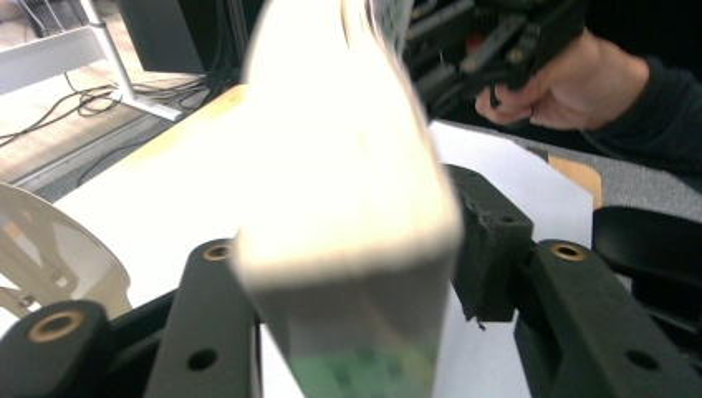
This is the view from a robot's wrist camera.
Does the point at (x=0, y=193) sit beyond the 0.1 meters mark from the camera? yep
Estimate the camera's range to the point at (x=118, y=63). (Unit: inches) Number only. 69.2
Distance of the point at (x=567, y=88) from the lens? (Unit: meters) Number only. 0.242
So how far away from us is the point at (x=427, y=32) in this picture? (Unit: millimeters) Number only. 222
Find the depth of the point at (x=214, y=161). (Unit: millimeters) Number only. 458
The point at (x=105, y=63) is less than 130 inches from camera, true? yep
